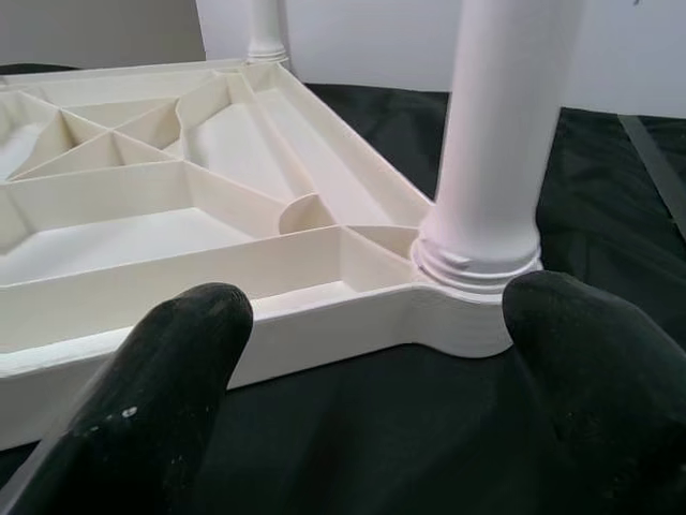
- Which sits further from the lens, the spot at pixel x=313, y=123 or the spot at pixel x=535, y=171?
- The spot at pixel x=313, y=123
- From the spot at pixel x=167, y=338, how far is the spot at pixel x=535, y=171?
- 4.6 inches
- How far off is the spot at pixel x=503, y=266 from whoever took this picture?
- 5.8 inches
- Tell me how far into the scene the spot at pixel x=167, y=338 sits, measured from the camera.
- 2.7 inches
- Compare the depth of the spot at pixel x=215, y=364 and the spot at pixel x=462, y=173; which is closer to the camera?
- The spot at pixel x=215, y=364
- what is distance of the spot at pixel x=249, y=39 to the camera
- 21.4 inches
